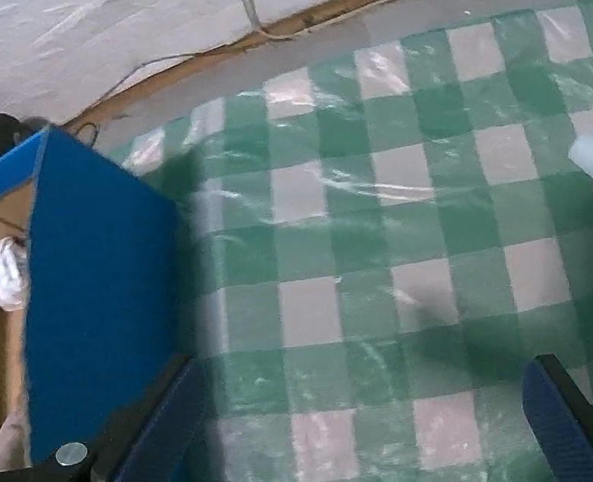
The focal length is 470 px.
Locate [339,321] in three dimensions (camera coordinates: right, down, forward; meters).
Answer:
(0.022, 0.041, 0.235)

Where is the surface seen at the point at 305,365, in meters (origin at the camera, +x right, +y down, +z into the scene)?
(0.004, 0.063, 0.231)

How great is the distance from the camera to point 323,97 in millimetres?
276

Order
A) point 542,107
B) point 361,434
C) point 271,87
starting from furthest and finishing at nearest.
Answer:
point 271,87 → point 542,107 → point 361,434

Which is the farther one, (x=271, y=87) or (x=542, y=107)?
(x=271, y=87)

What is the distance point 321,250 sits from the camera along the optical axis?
0.821ft

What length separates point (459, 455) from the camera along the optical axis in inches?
7.73

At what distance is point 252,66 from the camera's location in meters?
0.860

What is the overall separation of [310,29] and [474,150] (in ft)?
2.278

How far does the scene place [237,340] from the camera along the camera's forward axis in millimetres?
241

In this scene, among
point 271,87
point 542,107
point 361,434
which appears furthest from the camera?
point 271,87

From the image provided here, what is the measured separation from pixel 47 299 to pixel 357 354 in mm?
151

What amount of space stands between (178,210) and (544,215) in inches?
8.80

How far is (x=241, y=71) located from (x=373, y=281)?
73.6 centimetres

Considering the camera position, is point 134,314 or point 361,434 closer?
point 361,434

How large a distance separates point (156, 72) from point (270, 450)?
2.883 feet

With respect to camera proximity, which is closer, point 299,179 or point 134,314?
point 134,314

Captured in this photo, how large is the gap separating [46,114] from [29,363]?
39.12 inches

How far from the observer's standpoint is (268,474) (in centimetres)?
21.6

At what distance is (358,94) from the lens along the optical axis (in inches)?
10.63

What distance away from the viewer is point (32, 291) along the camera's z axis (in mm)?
179

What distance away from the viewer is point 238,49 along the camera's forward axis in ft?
2.864

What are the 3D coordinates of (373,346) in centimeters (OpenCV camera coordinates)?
(3.8, 5.3, 22.7)
